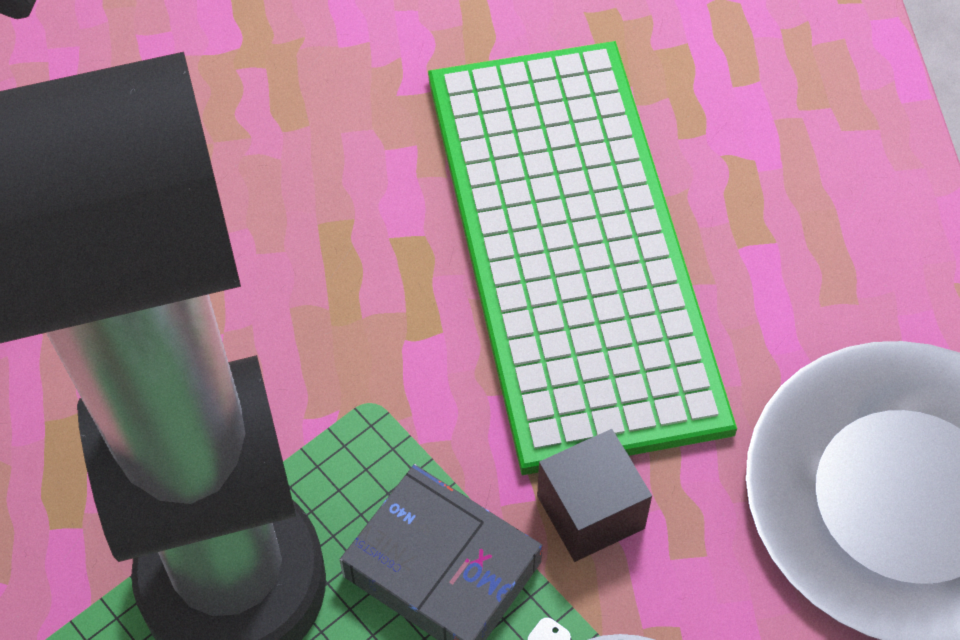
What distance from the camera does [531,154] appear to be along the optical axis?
3.509 ft

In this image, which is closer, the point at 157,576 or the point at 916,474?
the point at 157,576

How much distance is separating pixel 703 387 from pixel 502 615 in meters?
0.183

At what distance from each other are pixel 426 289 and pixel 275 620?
0.806 feet

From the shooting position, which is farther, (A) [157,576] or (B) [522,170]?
(B) [522,170]

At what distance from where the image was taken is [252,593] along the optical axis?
876 mm

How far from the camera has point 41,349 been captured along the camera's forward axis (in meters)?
1.012

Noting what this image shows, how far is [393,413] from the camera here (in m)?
0.990

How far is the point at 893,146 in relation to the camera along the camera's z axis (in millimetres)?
1090

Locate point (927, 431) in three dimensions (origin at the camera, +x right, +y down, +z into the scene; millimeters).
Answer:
(266, 66, 978)

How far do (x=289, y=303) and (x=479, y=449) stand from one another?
156 mm

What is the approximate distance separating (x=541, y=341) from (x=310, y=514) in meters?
0.173

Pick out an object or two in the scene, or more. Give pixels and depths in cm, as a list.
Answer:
- box (441,559): 91.2 cm

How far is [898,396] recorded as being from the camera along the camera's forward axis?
0.987 m

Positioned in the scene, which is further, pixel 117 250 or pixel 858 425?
pixel 858 425

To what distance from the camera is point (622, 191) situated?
105.5 cm

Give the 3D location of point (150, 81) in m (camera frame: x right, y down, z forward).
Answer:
(-0.103, -0.074, 0.513)

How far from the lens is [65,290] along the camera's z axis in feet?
1.678
